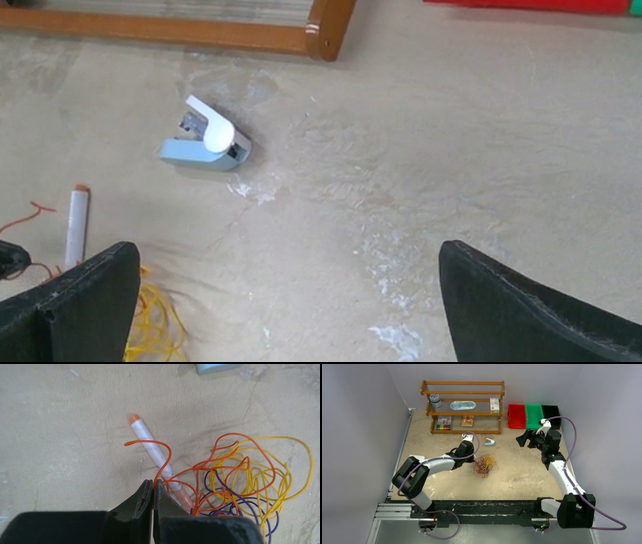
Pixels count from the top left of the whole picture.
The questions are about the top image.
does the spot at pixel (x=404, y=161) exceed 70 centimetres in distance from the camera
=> No.
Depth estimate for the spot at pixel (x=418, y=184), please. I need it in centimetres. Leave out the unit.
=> 34.2
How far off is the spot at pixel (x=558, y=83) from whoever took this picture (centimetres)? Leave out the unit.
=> 33.4
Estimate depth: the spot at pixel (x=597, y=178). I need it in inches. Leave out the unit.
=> 12.1
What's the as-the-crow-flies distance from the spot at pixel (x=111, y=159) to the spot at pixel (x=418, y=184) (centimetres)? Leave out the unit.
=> 25.8
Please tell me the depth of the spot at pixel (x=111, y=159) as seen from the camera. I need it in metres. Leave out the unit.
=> 0.437
